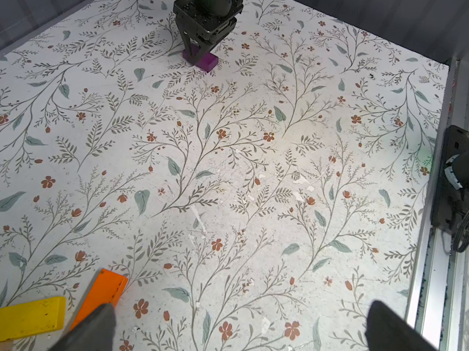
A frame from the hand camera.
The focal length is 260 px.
Question: Which way should the gripper move sideways to bump into the purple block at column 210, row 59, right or left, from the camera's view?
1. left
2. right
Answer: 1.

Question: If you counted objects on each side of the photo's vertical midline, which side's count, left or right, would include the orange block at column 109, row 285?
1. right
2. left
Answer: 2.

Question: To blur out the orange block at column 109, row 285 for privacy, which half of the image should I blur, left or right?
1. left
2. right
Answer: 1.

Question: Assuming identical actual sizes, which would cover more pixels: the purple block at column 210, row 59 or the orange block at column 109, row 285?
1. the purple block
2. the orange block
Answer: 2.

